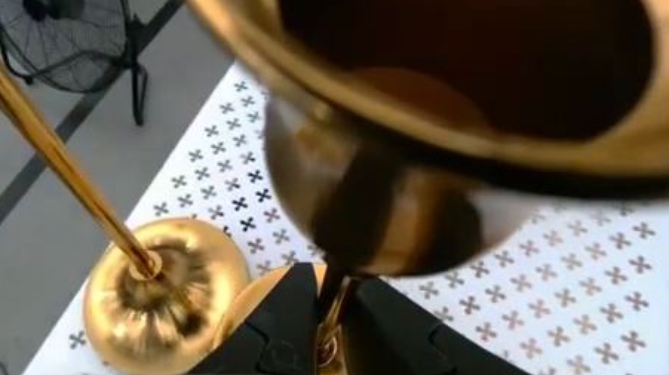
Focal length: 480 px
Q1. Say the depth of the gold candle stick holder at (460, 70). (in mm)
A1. It's about 100 mm away.

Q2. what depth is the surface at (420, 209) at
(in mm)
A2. That's 65 mm.

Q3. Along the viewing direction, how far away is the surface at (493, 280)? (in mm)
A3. Looks like 192 mm.

